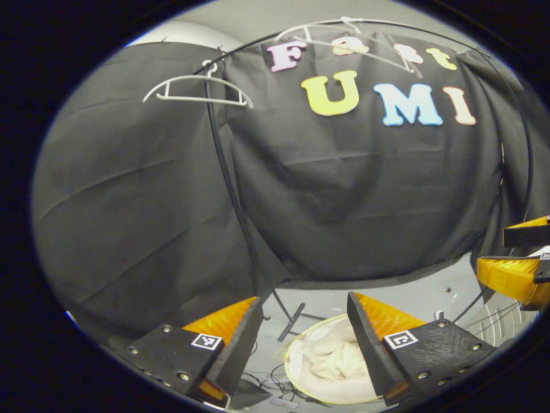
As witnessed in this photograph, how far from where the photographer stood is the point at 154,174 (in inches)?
27.55

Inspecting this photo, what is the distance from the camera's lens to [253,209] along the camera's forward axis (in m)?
1.117

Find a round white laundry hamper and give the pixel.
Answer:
(292, 367)

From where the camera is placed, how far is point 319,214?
38.37 inches

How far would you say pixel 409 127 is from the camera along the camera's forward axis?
658 mm

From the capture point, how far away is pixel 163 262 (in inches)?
28.23

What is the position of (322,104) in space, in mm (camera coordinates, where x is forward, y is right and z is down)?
(815, 232, -619)

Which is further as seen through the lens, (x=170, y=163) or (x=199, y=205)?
(x=199, y=205)

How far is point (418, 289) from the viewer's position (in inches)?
27.75

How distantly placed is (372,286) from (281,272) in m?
0.628

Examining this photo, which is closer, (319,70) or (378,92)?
(378,92)

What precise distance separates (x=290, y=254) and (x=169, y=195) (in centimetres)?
81.2

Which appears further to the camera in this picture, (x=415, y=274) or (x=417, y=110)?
(x=415, y=274)

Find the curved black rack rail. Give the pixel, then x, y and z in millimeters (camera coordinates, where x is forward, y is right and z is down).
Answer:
(223, 166), at (564, -168, -146)

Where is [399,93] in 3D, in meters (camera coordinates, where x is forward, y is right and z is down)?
(0.630, 0.629, -0.702)

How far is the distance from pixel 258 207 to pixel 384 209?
2.362 ft

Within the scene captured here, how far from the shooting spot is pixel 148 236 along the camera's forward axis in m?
0.676

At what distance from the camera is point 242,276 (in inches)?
42.31

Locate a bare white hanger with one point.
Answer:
(196,91)

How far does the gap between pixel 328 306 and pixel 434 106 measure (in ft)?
4.702
